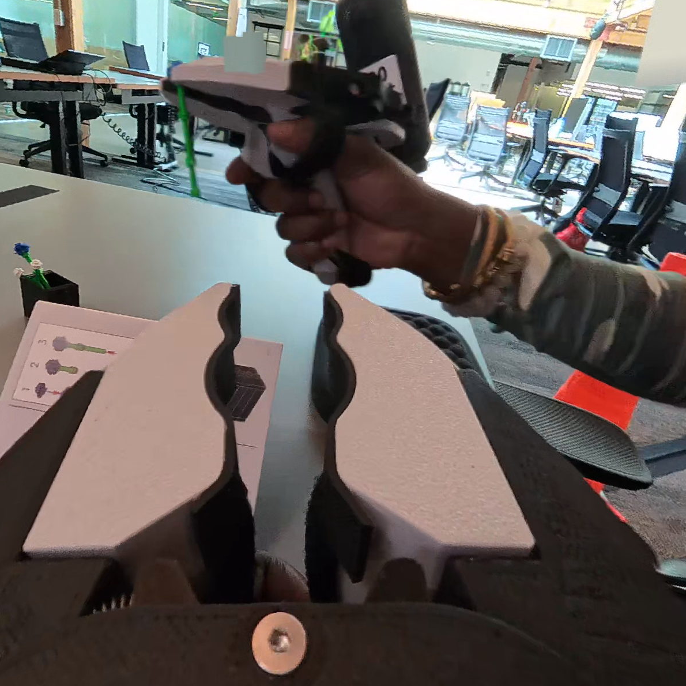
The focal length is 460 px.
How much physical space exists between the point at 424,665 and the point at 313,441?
23.2cm

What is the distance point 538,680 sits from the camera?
51 millimetres

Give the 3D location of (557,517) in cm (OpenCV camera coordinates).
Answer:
(2.9, 2.4, 7.2)

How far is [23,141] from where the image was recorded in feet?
13.18

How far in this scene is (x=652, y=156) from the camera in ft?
13.73

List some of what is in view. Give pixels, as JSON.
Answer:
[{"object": "instruction sheet", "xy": [66, 369]}]

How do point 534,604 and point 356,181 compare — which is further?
point 356,181

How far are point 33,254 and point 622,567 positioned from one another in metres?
0.51

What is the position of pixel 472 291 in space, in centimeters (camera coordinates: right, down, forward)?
(7.9, -3.5, 30.8)

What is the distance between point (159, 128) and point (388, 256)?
4.79 meters

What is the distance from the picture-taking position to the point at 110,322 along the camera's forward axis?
0.21 m

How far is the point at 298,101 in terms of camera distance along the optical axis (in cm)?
22.9

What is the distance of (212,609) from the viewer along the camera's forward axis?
52 millimetres

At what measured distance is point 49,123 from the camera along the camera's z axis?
2.69m

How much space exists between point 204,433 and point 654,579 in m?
0.07

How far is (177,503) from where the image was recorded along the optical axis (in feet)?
0.22
